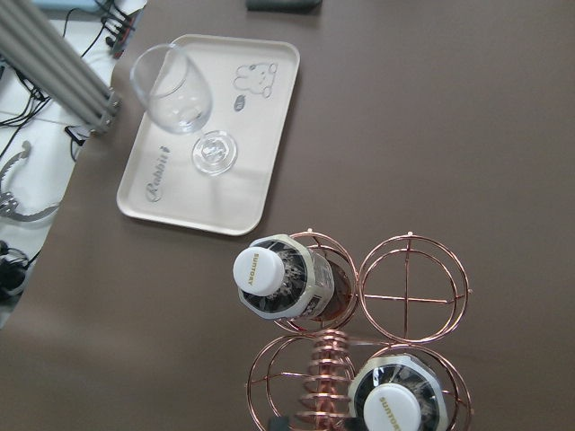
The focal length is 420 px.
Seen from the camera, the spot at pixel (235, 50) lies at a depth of 0.671 m.
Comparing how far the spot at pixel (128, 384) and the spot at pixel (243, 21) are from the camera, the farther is the spot at pixel (243, 21).
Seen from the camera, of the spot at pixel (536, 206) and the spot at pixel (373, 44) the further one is the spot at pixel (373, 44).
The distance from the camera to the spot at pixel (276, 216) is 0.583 m.
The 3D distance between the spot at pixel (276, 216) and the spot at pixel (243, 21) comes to 0.342 m.
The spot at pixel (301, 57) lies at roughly 0.653 m from the camera.
